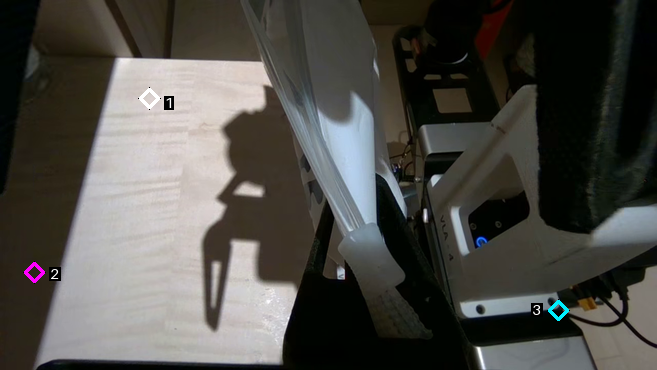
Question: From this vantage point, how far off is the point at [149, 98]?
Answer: 314 mm

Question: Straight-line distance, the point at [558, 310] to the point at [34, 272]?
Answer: 540 mm

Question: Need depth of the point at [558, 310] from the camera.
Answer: 417 mm

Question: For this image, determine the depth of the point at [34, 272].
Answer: 240 mm

